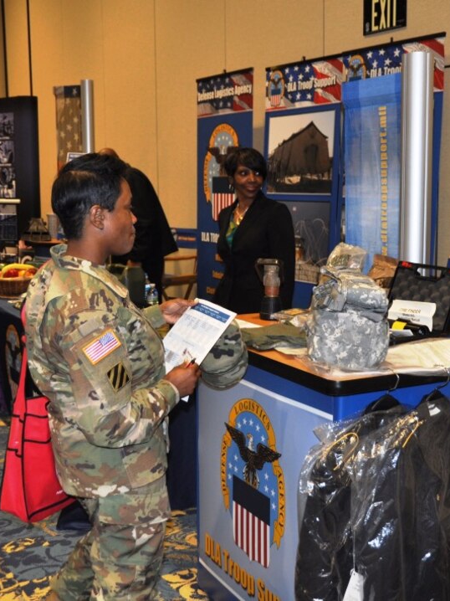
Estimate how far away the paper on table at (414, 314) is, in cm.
265.0
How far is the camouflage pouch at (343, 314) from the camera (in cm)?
200.6
